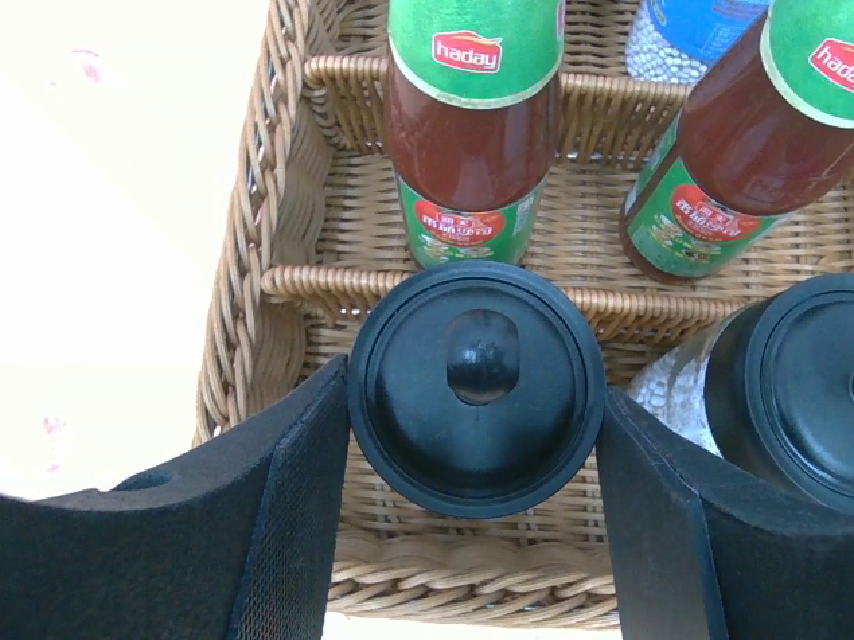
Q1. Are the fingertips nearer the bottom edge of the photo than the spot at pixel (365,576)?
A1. no

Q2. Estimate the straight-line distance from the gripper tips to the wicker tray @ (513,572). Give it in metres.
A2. 0.072 m

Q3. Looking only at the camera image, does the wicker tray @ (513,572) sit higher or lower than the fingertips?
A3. lower

